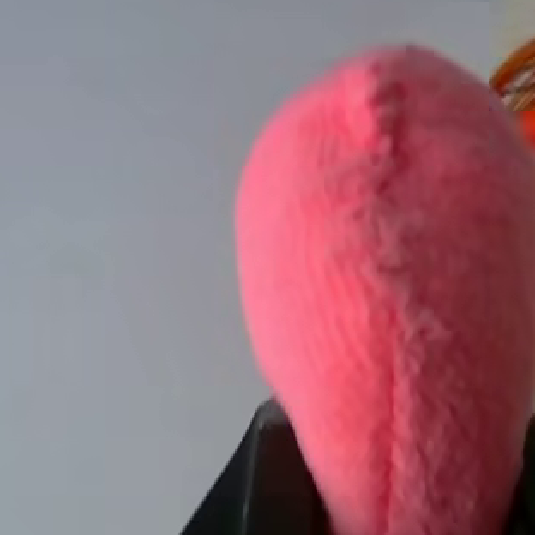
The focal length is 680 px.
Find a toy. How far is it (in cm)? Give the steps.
Pixel: (396, 376)
Opposite edges: (276, 396), (534, 396)
Span in the image = 534 - 276 = 258 px
True span ≈ 2.5 cm
Depth = focal length * true span / span in the image = 680 * 2.5 / 258 = 6.6 cm
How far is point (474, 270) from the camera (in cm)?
6.1
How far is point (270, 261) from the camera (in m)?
0.07
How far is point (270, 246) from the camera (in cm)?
6.6
